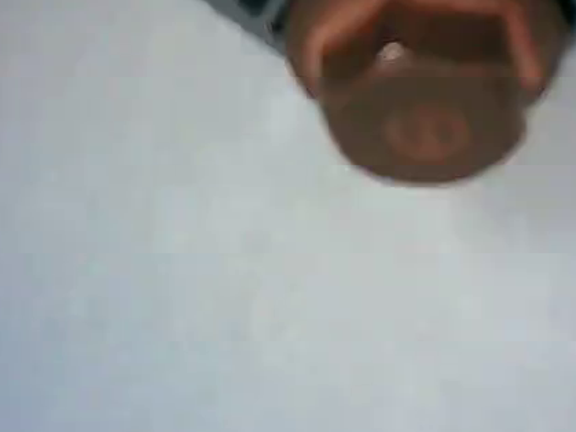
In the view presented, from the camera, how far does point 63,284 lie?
0.581 ft

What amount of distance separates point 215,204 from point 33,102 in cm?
5.3

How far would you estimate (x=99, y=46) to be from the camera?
5.79 inches

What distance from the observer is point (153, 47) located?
5.82 inches

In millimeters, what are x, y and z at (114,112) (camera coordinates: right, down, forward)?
(-44, -26, 155)

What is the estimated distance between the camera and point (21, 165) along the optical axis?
160 mm

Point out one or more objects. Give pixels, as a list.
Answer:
- copper bolt (421, 85)

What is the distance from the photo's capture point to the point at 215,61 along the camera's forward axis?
0.493 feet

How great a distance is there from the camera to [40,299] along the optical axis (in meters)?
0.18

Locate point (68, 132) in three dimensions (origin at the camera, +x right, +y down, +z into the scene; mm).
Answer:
(-56, -21, 157)

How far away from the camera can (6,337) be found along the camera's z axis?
0.18 metres

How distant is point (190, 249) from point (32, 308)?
0.168ft

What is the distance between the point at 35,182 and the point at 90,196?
0.57 inches

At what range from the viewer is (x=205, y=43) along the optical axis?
0.486 ft
